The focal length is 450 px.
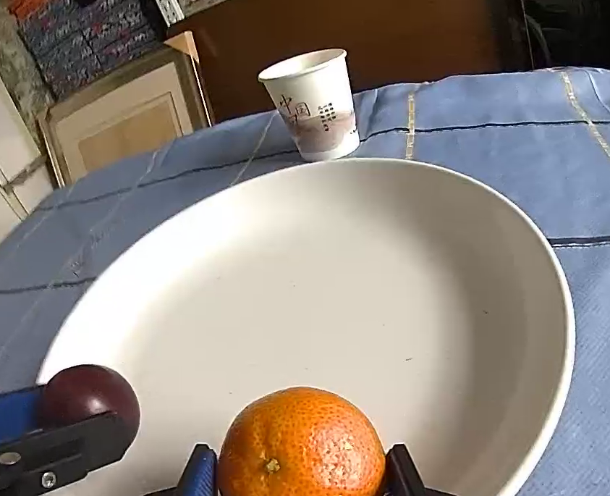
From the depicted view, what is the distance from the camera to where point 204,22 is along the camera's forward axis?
1.143m

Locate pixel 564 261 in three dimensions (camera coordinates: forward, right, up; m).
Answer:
(0.206, 0.136, -0.001)

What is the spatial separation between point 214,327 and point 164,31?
1.310m

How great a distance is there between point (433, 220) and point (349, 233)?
0.168 feet

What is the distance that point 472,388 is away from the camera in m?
0.158

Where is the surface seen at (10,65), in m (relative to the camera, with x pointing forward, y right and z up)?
(1.274, -1.045, 0.733)

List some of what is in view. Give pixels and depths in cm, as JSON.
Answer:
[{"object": "plate", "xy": [336, 284], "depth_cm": 23.7}]

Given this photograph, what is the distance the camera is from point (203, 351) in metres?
0.229

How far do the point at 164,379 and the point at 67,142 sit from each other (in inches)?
56.53

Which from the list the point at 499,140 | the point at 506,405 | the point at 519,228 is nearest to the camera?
the point at 506,405

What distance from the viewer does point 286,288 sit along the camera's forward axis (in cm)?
24.8

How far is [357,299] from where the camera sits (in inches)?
8.85

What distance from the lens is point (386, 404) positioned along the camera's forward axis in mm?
171

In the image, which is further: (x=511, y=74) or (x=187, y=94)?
(x=187, y=94)

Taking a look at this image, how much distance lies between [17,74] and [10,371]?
1512 millimetres

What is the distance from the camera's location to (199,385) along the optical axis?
8.25 inches

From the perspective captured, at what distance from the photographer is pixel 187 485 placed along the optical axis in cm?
8.9

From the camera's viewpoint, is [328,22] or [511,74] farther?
[328,22]
